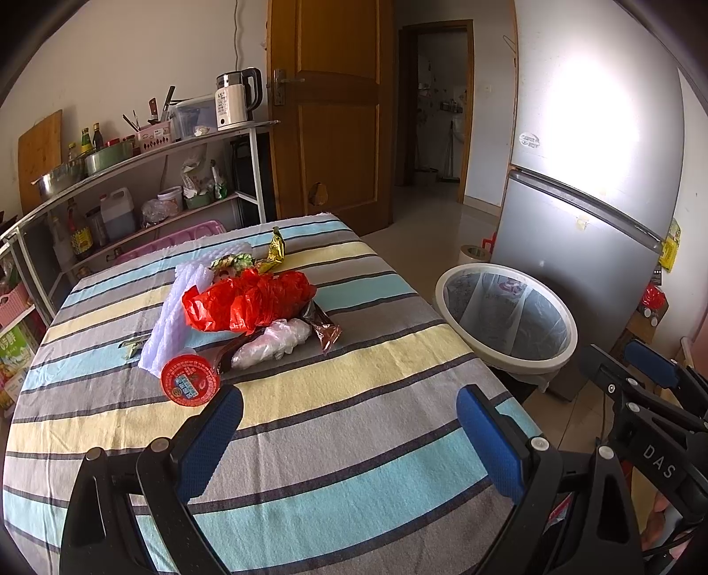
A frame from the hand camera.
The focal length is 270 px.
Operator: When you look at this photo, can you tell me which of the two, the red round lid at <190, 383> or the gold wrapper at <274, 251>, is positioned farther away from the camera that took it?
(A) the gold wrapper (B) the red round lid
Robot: A
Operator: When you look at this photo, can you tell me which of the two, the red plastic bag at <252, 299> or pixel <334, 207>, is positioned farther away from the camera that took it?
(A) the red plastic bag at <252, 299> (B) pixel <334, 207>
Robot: B
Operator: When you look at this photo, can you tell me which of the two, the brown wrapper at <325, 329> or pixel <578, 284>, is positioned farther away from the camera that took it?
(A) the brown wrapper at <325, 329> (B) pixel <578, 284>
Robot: B
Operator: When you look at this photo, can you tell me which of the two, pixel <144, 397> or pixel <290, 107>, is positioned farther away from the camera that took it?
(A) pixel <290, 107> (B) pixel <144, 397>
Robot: A
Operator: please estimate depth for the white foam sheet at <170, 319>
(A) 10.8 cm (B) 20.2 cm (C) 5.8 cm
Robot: B
